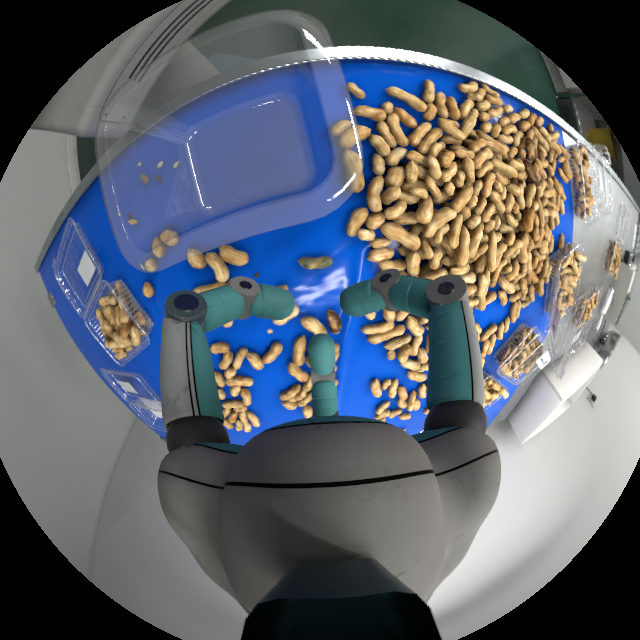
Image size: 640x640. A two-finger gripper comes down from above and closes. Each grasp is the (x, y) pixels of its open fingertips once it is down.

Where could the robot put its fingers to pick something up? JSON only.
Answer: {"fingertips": [[365, 390], [410, 383]]}

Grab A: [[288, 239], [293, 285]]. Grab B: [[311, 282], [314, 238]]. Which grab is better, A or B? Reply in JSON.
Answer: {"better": "B", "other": "misses"}

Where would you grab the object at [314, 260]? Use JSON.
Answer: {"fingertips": [[314, 246], [317, 275]]}

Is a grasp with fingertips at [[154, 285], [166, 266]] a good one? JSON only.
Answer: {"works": false, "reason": "finger_hits_object"}

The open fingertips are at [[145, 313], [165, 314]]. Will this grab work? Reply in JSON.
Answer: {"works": false, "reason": "misses"}

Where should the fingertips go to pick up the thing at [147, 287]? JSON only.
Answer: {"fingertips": [[141, 292], [162, 283]]}

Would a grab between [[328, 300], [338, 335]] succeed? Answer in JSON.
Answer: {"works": true}

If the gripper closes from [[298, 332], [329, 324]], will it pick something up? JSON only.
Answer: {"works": false, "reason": "finger_hits_object"}

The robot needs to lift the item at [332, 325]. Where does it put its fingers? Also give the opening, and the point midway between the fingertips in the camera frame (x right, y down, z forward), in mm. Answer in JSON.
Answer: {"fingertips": [[319, 321], [347, 315]], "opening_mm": 37, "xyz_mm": [18, -1, 271]}

